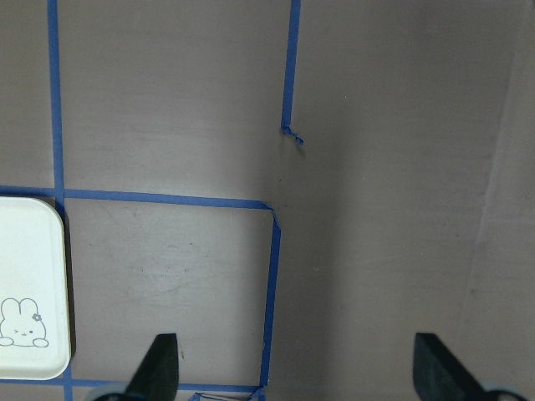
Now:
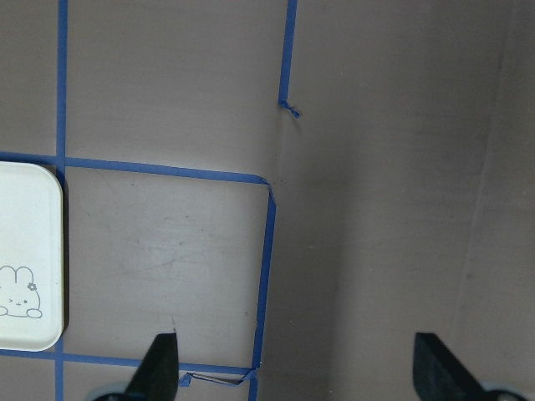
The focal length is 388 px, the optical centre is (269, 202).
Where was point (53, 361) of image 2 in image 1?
[61, 387]
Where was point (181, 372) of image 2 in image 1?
[190, 390]
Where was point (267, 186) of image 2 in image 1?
[271, 211]
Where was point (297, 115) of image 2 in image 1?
[300, 141]
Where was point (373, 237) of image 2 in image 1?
[378, 258]
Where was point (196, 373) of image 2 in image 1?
[205, 392]
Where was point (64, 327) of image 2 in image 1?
[72, 355]
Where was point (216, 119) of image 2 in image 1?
[217, 146]
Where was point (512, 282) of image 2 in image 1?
[514, 297]
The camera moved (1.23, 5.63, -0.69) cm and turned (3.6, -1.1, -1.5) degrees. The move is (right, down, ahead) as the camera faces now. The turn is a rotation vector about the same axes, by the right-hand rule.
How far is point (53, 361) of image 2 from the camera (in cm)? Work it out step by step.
In image 1: (61, 387)
Lens distortion: small
With the camera's turn undone = (61, 387) rotated by (-3.6, 1.1, 1.5) degrees = (59, 410)
Shift in y = 410 - 361 = 49 px
Pixels from centre = 410 - 202 = 208 px
Depth = (focal length × move down - pixels from centre × move ahead) / shift = (388 × 5.63 - 208 × (-0.69)) / 49 = (2184.44 - (-143.52)) / 49 = 2327.96 / 49 = 47.5 cm
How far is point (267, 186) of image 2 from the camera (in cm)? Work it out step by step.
In image 1: (271, 211)
Lens distortion: small
With the camera's turn undone = (271, 211) rotated by (-3.6, 1.1, 1.5) degrees = (278, 236)
Shift in y = 236 - 186 = 50 px
Pixels from centre = 236 - 202 = 34 px
Depth = (focal length × move down - pixels from centre × move ahead) / shift = (388 × 5.63 - 34 × (-0.69)) / 50 = (2184.44 - (-23.46)) / 50 = 2207.9 / 50 = 44.2 cm
